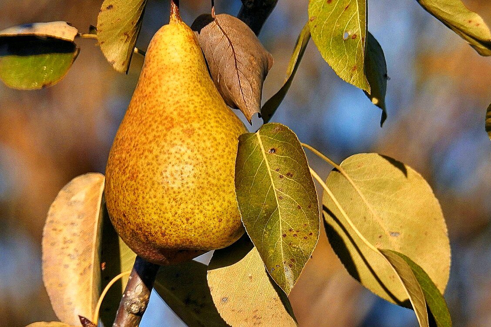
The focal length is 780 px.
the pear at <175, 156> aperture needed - 51 mm
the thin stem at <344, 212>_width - 2 mm
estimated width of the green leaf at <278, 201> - 31 mm
